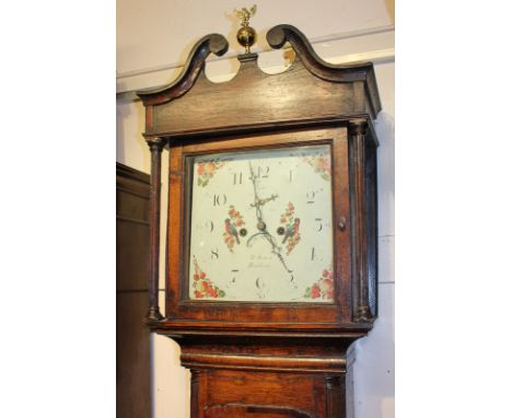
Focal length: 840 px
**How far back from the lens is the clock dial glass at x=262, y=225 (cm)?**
182.7

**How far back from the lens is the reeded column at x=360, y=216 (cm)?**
174.4

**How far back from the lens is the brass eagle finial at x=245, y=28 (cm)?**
186.0

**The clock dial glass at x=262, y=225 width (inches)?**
12.3

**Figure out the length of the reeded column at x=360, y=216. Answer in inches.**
16.2

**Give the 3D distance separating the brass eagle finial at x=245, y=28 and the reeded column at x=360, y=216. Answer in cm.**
49.0

